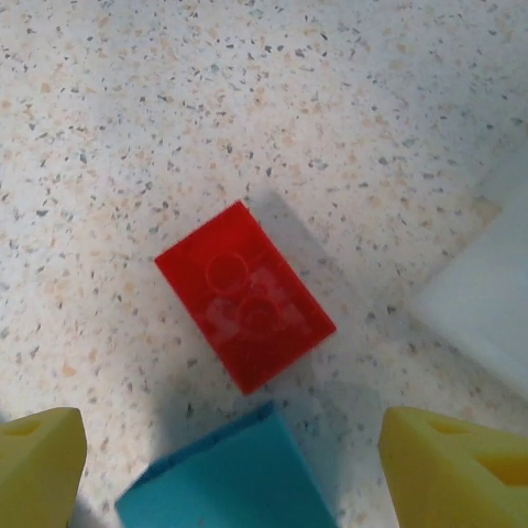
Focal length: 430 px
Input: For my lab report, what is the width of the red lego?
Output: Around 3.1 centimeters.
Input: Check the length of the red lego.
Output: Around 4.7 centimeters.
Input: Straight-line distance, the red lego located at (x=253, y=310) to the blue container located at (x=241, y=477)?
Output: Around 4.4 centimeters.
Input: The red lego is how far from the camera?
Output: Around 12.3 centimeters.
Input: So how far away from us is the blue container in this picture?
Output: Around 10.6 centimeters.
